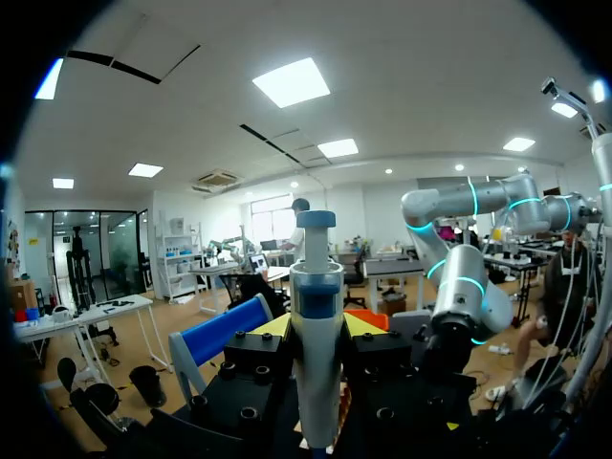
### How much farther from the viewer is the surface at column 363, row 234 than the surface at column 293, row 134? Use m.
2.71

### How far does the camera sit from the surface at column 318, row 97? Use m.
1.81

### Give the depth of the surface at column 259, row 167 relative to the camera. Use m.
3.79

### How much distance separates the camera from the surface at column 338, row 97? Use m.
1.82

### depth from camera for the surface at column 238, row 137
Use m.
2.46

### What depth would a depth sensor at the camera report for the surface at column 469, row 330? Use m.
0.21

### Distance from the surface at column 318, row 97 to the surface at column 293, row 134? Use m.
0.91

